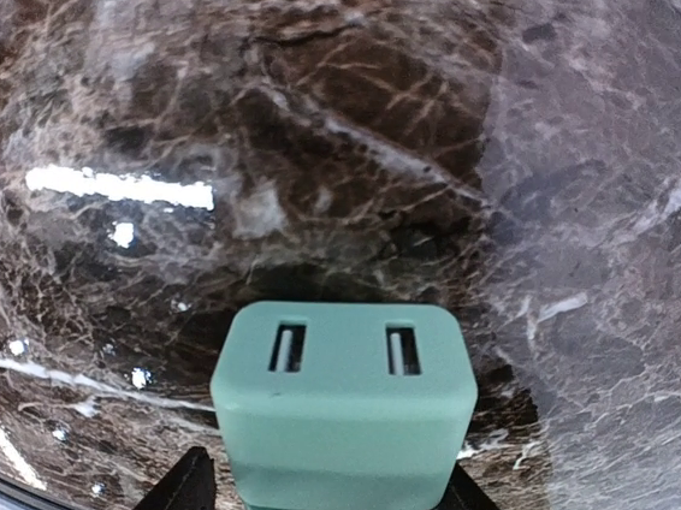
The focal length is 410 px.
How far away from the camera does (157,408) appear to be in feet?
0.314

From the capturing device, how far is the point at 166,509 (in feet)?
0.202

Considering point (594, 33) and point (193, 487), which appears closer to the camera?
point (594, 33)

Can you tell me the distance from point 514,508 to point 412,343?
113 mm

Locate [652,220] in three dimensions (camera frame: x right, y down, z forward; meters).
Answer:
(0.060, -0.007, 0.064)

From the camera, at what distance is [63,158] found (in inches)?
2.38

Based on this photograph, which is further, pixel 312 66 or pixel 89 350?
pixel 89 350

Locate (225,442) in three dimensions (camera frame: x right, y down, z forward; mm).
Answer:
(-18, 30, 60)

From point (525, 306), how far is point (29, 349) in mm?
122

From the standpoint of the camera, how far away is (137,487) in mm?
126

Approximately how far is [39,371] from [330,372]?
92mm

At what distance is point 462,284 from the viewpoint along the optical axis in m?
0.072

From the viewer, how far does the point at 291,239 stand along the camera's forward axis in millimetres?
68

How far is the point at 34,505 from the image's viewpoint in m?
0.166

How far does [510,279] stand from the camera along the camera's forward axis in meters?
0.071

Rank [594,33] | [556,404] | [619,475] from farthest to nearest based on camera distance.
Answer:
[619,475], [556,404], [594,33]

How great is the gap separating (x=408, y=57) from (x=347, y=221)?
0.028 metres

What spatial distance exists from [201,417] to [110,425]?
3.5 cm

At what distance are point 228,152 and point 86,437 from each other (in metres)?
0.112

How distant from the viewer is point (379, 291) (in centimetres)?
7.3

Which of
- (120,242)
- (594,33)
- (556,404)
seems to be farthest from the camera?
(556,404)

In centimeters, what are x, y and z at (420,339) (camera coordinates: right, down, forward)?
(1.3, 1.4, 6.5)
